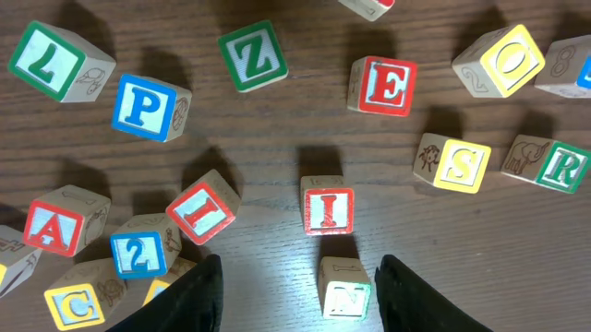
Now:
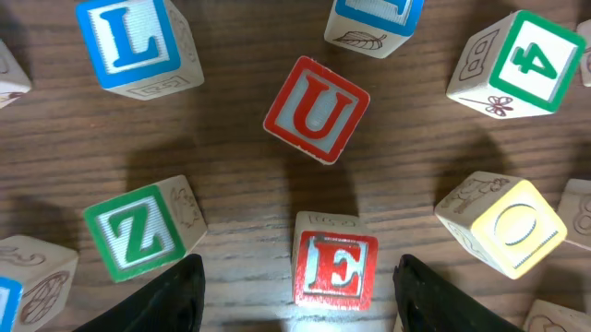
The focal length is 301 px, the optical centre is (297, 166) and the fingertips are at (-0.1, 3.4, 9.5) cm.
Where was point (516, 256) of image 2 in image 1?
[509, 82]
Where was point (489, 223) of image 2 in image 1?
[493, 56]
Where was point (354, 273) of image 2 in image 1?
[399, 90]
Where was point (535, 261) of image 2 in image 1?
[521, 84]
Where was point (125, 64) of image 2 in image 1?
out of view
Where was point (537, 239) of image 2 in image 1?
[525, 69]
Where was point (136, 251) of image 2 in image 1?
[253, 69]
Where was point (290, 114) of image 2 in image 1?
out of view
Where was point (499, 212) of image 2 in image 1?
[500, 48]
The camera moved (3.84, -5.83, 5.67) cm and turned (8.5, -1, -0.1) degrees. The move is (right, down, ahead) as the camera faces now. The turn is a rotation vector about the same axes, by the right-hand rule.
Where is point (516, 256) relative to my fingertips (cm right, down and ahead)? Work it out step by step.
In image 1: (509, 82)
Lens distortion: small
Corrected for the turn = (509, 82) rotated by (-8.5, 1, 0.1) degrees = (511, 128)
Parallax in y = 128 − 256 = -128 px
Pixels from centre = 128 − 166 = -38 px
Depth = (focal length × move down − pixels from centre × move ahead) / parallax = (301 × (-5.83) − (-38) × 5.67) / (-128) = (-1754.83 − (-215.46)) / (-128) = -1539.37 / (-128) = 12.0 cm
Right of the camera ≈ 8.9 cm
Down from the camera ≈ 3.7 cm
From the fingertips = (right, down, depth) − fingertips = (8.9, 3.7, 12.0) − (-0.1, 3.4, 9.5) = (9.0, 0.3, 2.5) cm
Between the fingers? no
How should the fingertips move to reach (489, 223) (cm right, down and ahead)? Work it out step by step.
In image 1: (493, 56)
Lens distortion: small
Corrected for the turn = (493, 56) rotated by (-8.5, 1, 0.1) degrees = (492, 104)
Parallax in y = 104 − 223 = -119 px
Pixels from centre = 104 − 166 = -62 px
Depth = (focal length × move down − pixels from centre × move ahead) / parallax = (301 × (-5.83) − (-62) × 5.67) / (-119) = (-1754.83 − (-351.54)) / (-119) = -1403.29 / (-119) = 11.8 cm
Right of the camera = (x − centre x) × depth / focal length = (489 − 297) × 11.8 / 301 = 7.5 cm
Down from the camera = (y − centre y) × depth / focal length = (223 − 166) × 11.8 / 301 = 2.2 cm
From the fingertips = (right, down, depth) − fingertips = (7.5, 2.2, 11.8) − (-0.1, 3.4, 9.5) = (7.6, -1.2, 2.3) cm
Between the fingers? no
